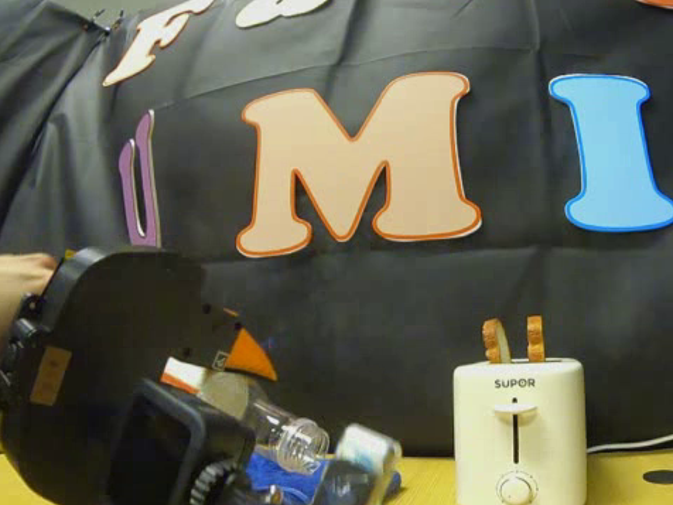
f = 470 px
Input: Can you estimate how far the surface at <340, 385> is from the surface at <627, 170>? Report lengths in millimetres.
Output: Straight line: 577 mm.
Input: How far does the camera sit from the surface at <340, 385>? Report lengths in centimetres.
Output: Roughly 67.6 cm.
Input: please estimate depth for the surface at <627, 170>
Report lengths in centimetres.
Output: The camera is 55.1 cm from the surface at <627, 170>.
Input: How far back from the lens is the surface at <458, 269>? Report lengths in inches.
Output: I'd estimate 24.5 in.
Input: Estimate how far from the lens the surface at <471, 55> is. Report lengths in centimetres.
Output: Roughly 68.7 cm.
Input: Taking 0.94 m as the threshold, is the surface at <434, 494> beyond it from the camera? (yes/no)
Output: No.
